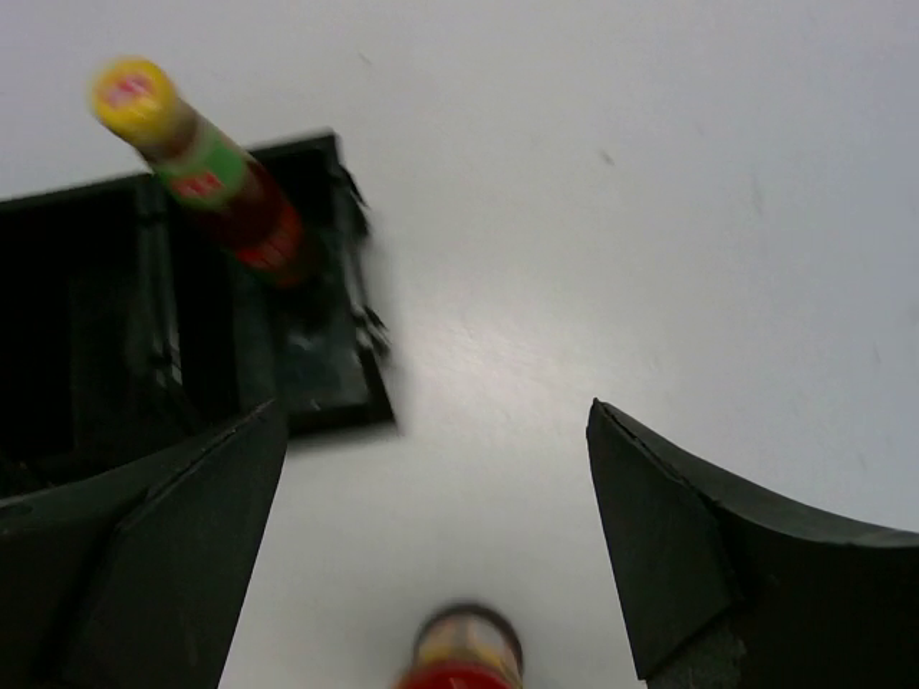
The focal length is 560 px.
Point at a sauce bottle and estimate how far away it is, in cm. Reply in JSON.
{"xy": [224, 190], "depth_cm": 27.7}
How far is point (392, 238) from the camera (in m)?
0.411
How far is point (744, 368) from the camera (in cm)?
37.7
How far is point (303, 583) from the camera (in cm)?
36.3
